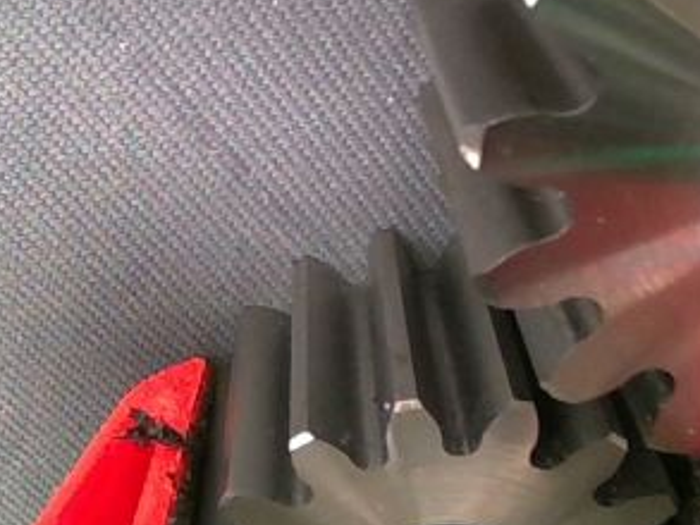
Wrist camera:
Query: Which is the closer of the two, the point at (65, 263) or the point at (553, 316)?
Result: The point at (553, 316)
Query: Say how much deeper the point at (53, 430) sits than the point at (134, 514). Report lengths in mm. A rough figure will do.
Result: 26 millimeters
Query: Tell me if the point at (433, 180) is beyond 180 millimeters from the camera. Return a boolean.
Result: False
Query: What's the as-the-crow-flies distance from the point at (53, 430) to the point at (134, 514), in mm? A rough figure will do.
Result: 30 millimeters
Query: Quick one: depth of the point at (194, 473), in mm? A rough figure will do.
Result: 83 millimeters
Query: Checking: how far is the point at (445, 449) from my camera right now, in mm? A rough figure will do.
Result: 73 millimeters
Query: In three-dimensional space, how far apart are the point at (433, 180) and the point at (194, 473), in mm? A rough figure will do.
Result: 35 millimeters
